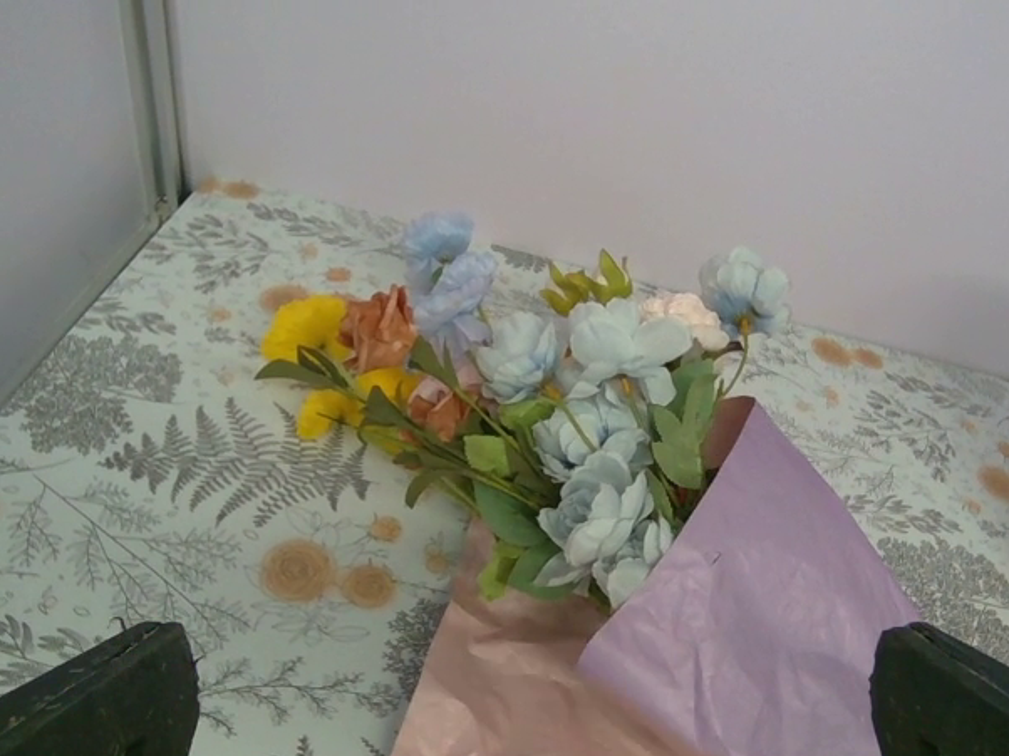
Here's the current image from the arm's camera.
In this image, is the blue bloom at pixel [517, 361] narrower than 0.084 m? yes
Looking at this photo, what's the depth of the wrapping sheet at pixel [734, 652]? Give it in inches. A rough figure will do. Roughly 14 in.
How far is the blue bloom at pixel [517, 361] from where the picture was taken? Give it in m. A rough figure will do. Around 0.39 m.
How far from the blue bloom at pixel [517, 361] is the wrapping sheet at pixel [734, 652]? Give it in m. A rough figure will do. Straight line: 0.18 m.
